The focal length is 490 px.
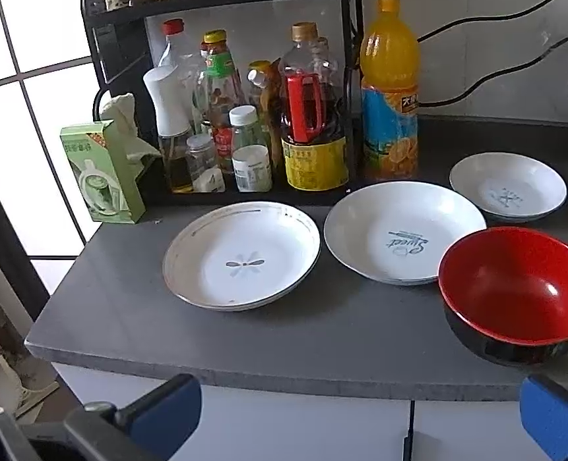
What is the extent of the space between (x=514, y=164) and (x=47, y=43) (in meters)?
0.95

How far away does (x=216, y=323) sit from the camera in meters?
0.57

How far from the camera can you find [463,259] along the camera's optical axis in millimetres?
495

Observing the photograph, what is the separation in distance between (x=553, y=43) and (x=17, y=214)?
134.0 centimetres

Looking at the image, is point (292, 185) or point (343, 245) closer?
point (343, 245)

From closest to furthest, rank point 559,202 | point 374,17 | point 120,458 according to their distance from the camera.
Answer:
point 120,458, point 559,202, point 374,17

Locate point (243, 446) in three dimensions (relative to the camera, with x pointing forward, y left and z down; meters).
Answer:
(0.624, 0.063, 0.293)

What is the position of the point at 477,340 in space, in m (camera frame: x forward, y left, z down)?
(0.416, -0.176, 0.101)

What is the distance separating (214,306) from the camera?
0.55 meters

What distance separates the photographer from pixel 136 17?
0.64 m

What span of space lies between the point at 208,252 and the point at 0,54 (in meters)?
0.77

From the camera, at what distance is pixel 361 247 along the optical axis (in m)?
0.63

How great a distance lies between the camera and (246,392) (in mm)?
538

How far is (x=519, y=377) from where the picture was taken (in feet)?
1.45

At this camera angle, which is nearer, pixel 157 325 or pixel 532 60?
pixel 157 325

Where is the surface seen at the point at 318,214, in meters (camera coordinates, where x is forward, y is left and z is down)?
(0.712, -0.050, -0.024)

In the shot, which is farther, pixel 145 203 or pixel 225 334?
pixel 145 203

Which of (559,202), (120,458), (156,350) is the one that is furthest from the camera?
(559,202)

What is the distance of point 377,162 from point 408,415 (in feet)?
1.19

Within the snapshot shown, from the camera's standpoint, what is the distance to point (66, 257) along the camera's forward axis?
1307 millimetres

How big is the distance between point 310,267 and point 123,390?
0.969ft

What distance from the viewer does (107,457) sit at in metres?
0.08

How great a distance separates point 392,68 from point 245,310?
14.25 inches
